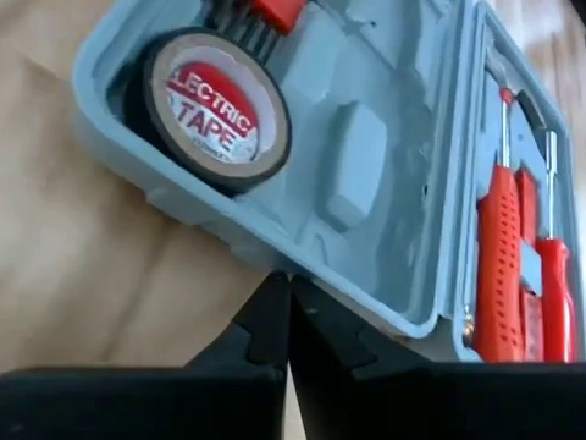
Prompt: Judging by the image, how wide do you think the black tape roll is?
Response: 4.3 centimeters

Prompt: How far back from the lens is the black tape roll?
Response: 9.9 centimeters

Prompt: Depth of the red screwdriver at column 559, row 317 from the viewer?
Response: 17.4 centimeters

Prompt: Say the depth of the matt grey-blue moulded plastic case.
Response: 13.0 centimeters

